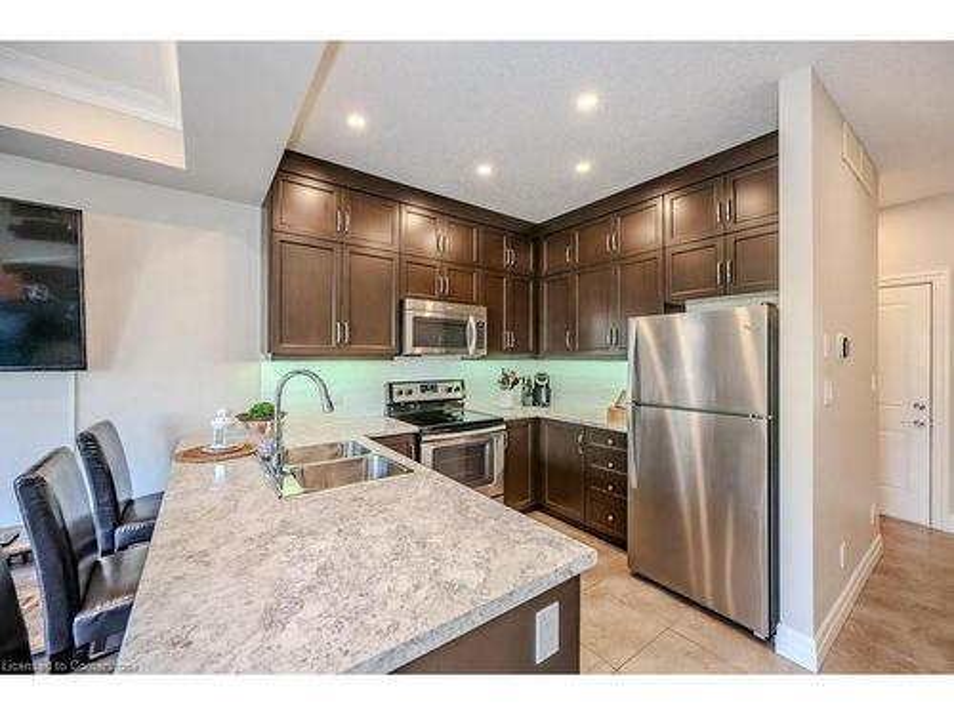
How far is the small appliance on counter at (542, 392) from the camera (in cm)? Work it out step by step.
Endpoints: (542, 372), (542, 407)
True size ≈ 35.4 cm
Size in the image = 407 - 372 = 35 px
Focal length ≈ 400 px
Distance = focal length * true size / size in the image = 400 * 35.4 / 35 = 404.6 cm
